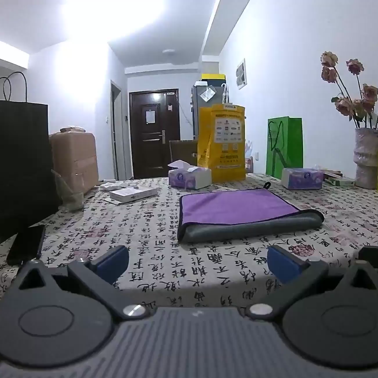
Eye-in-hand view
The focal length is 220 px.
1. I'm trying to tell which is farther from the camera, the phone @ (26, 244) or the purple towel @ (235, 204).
the purple towel
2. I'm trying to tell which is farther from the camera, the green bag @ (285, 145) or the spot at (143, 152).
the spot at (143, 152)
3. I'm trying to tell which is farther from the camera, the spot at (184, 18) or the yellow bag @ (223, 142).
the spot at (184, 18)
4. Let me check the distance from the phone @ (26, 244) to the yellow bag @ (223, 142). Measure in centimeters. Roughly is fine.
71 cm
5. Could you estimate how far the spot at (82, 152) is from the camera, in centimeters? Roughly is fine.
70 cm
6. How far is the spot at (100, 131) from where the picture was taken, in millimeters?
3028 mm
